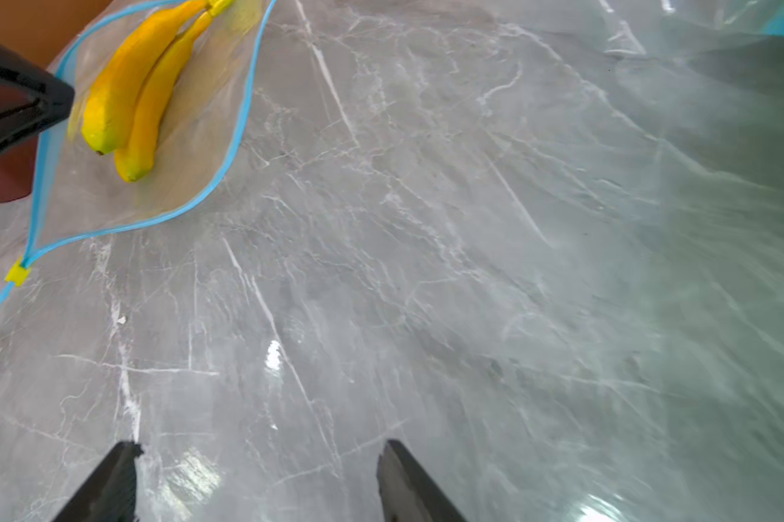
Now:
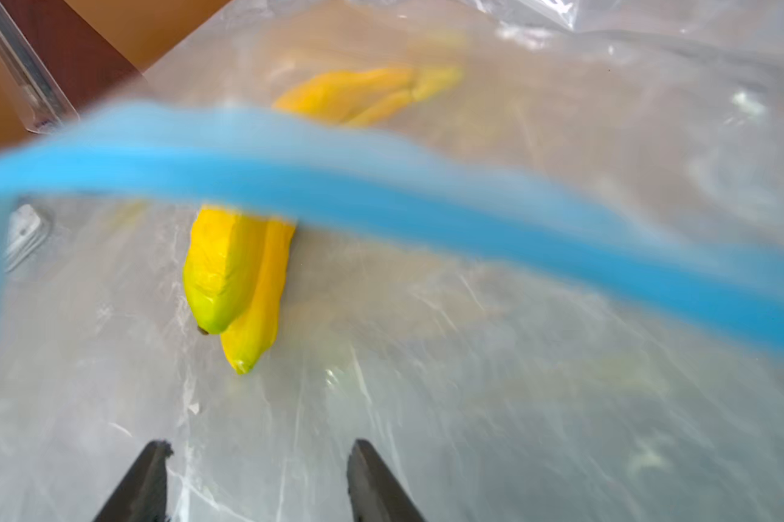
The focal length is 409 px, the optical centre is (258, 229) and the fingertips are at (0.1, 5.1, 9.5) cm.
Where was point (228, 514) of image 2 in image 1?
[156, 371]
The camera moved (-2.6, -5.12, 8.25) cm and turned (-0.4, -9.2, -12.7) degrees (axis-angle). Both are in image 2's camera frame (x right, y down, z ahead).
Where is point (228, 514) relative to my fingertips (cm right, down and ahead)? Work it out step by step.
In image 1: (156, 371)
Lens distortion: small
With the camera's turn undone = (156, 371) rotated by (0.4, 9.2, 12.7) degrees = (196, 345)
Parallax in y = 345 − 514 = -169 px
Pixels from centre = 345 − 229 = 116 px
Depth = (focal length × move down − pixels from centre × move ahead) / parallax = (409 × (-5.12) − 116 × 8.25) / (-169) = (-2094.08 − 957) / (-169) = -3051.08 / (-169) = 18.1 cm
Right of the camera ≈ -1.3 cm
Down from the camera ≈ 11.8 cm
From the fingertips = (right, down, depth) − fingertips = (-1.3, 11.8, 18.1) − (0.1, 5.1, 9.5) = (-1.4, 6.7, 8.6) cm
Between the fingers? no
